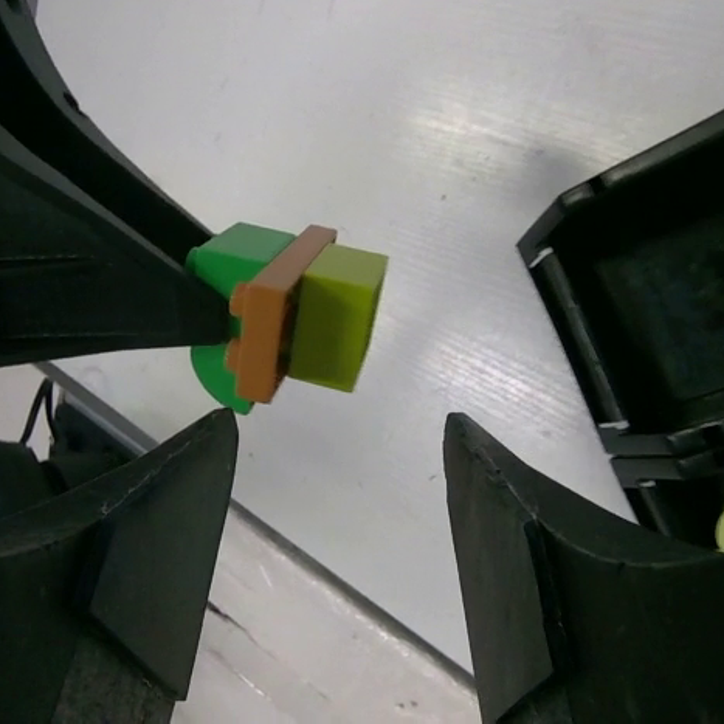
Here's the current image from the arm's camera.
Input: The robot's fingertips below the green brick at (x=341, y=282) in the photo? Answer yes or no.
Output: Yes.
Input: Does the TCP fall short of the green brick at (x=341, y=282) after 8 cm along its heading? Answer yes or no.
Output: No.
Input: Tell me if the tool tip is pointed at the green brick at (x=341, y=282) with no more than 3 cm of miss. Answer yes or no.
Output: Yes.
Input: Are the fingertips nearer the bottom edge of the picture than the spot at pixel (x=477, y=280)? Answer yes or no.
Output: Yes.
